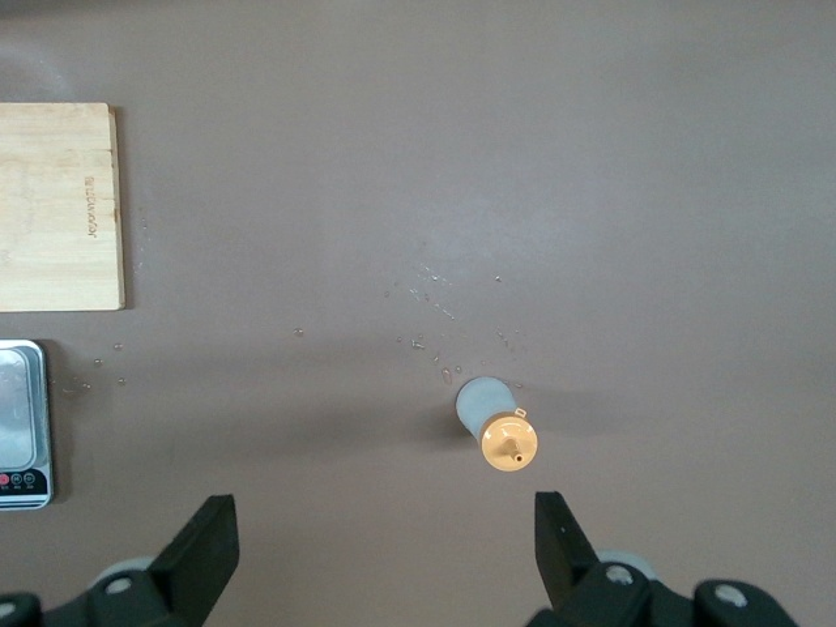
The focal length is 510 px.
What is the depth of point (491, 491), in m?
0.64
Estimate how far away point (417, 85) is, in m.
0.60
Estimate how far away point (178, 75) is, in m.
0.60
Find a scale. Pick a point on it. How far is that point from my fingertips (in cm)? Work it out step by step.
Where the fingertips would meet: at (387, 499), depth ≈ 16.4 cm
Scale: at (24, 412), depth ≈ 58.1 cm
Ahead = object depth - fingertip depth = 58.1 - 16.4 = 41.7 cm
Right of the fingertips ≈ -45.0 cm
Down from the fingertips ≈ 5.2 cm
Distance = √(ahead² + right² + down²) = √(41.7² + (-45.0)² + 5.2²) = 61.6 cm
